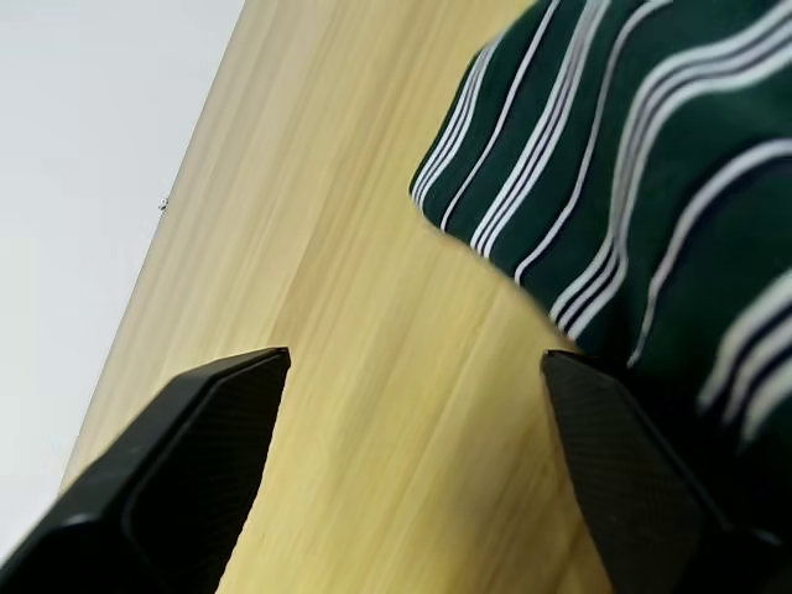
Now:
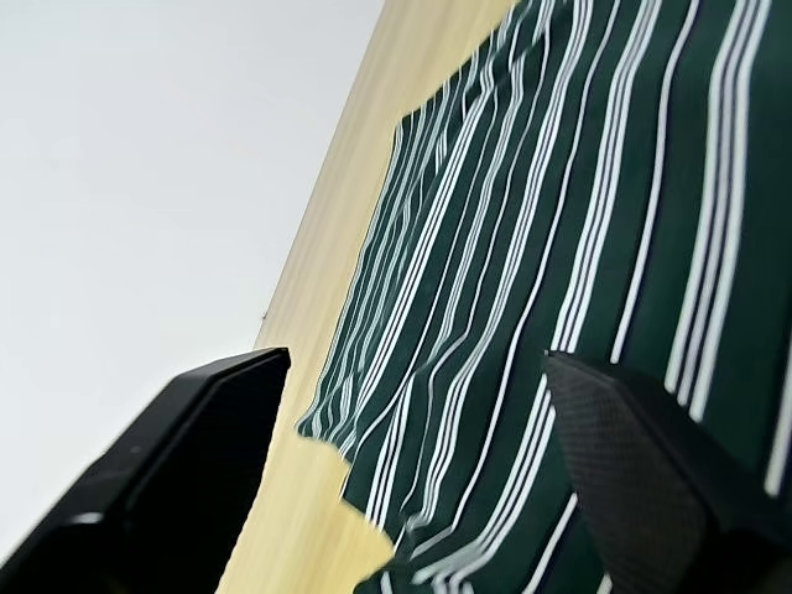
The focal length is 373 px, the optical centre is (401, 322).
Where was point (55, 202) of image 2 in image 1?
out of view
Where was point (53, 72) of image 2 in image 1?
out of view
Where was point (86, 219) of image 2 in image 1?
out of view
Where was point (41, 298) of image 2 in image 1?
out of view
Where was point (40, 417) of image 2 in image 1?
out of view
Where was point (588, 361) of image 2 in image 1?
on the gripper
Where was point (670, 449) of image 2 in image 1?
on the gripper
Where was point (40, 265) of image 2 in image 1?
out of view
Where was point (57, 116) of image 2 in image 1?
out of view
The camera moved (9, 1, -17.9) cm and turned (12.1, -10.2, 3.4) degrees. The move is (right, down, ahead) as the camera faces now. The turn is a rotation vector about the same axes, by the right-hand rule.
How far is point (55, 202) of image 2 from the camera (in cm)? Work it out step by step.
Match in image 1: out of view, so can't triangulate
Estimated depth ≈ 65.5 cm
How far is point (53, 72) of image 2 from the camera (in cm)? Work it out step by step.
Match in image 1: out of view, so can't triangulate
Estimated depth ≈ 63.2 cm
